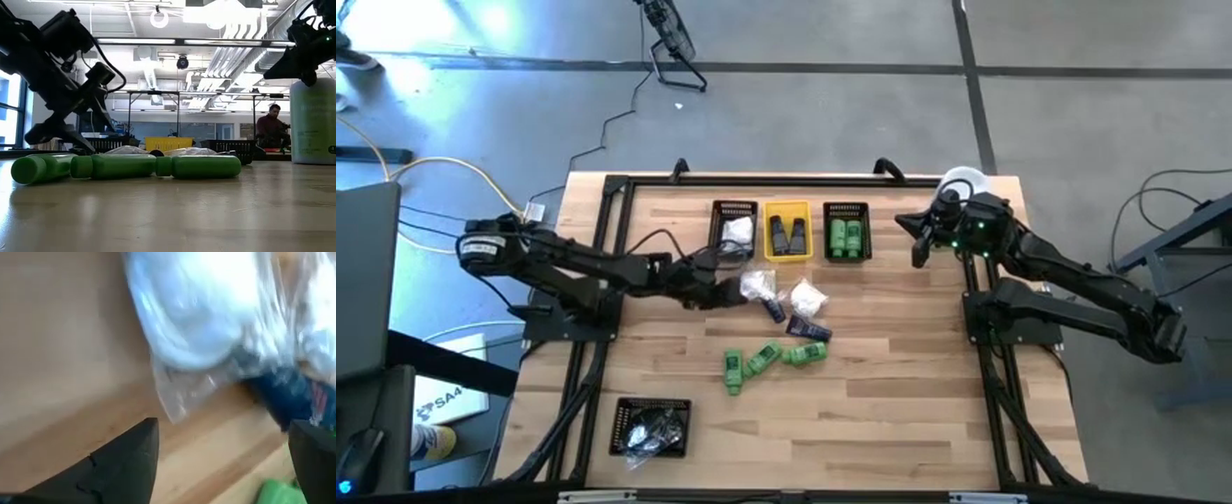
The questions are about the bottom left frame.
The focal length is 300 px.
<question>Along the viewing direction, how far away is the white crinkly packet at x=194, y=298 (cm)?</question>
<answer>11.3</answer>
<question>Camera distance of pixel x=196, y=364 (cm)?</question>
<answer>12.7</answer>
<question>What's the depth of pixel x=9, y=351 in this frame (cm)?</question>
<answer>10.0</answer>
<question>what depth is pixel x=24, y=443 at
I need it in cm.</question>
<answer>10.7</answer>
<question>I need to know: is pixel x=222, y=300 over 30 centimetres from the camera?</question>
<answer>no</answer>
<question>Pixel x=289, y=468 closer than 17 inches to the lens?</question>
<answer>yes</answer>
